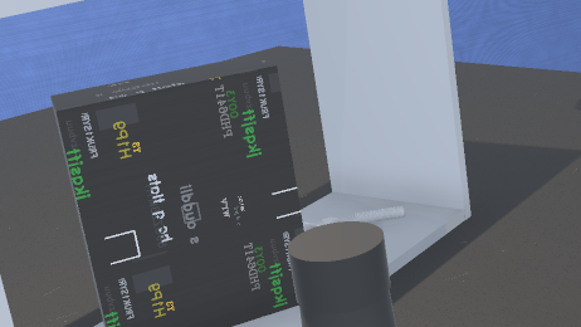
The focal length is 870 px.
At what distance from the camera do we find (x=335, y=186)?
3.167ft

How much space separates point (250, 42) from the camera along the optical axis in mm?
2751

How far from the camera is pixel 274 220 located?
0.70m

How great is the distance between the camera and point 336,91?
0.92 m
